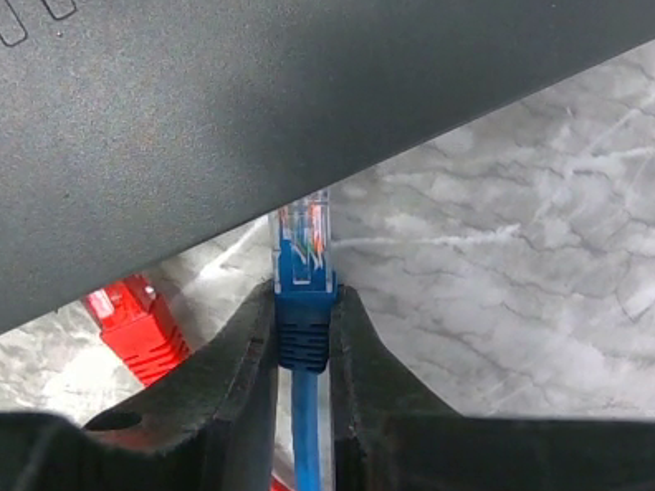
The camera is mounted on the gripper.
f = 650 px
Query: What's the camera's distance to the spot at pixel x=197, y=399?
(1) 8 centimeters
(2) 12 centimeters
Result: (1) 8 centimeters
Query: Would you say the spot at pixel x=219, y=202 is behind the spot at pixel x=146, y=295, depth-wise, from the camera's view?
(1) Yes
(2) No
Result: (2) No
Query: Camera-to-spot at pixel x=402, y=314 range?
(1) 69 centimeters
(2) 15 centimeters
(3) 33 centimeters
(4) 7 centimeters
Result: (2) 15 centimeters
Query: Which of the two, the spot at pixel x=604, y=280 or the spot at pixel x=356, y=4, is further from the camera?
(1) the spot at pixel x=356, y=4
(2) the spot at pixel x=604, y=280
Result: (2) the spot at pixel x=604, y=280
